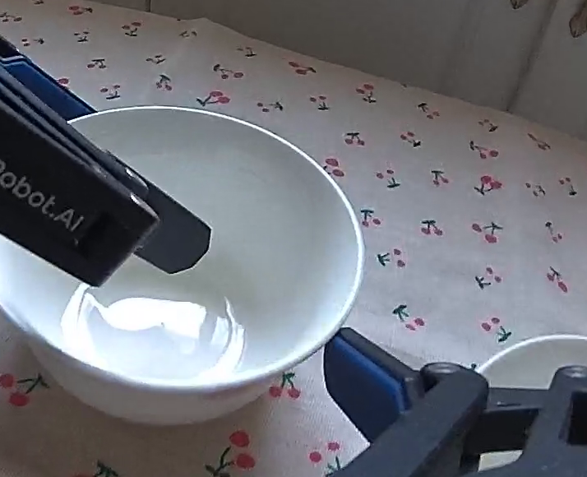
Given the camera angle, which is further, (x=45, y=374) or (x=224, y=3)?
(x=224, y=3)

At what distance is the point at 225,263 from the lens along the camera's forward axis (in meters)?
0.191

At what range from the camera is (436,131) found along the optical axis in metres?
0.335

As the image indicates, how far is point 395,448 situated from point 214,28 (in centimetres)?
33.0

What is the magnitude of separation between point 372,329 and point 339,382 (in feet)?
0.329

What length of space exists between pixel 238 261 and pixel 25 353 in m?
0.077

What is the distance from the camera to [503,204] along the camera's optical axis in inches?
11.82

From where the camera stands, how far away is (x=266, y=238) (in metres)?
0.184

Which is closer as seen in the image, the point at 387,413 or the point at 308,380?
the point at 387,413

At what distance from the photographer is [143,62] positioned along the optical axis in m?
0.325

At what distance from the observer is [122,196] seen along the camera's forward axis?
11.1 centimetres

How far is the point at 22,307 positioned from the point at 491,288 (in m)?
0.192

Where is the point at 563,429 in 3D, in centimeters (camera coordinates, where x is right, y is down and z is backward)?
(4.0, 2.7, -7.9)

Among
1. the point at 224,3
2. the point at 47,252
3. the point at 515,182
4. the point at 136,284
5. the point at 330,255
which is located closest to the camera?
the point at 47,252

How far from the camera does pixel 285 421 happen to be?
0.632 feet

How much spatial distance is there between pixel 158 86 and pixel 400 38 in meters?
0.320

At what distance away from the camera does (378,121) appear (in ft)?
1.080

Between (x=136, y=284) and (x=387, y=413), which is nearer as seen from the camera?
(x=387, y=413)

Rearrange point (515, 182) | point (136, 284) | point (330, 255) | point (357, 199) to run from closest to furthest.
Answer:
point (330, 255) → point (136, 284) → point (357, 199) → point (515, 182)

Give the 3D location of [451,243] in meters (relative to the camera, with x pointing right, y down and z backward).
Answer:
(0.072, 0.003, -0.272)

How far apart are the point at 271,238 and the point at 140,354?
5.1cm

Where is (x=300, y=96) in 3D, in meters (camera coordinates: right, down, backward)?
(0.005, -0.077, -0.332)

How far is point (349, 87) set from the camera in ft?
1.145
